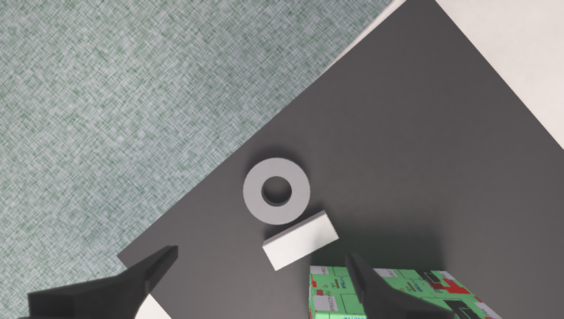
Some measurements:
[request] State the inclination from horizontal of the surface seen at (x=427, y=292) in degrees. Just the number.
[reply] 90
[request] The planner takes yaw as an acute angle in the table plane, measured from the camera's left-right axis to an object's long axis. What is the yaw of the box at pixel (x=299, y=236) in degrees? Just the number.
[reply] 28
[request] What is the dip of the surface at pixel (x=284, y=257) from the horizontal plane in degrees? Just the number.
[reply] 0
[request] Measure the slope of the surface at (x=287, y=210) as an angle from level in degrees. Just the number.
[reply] 0
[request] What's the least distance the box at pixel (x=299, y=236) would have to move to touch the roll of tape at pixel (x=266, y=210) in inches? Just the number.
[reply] 0.4
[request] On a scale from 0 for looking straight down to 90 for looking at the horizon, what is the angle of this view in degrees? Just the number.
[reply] 4
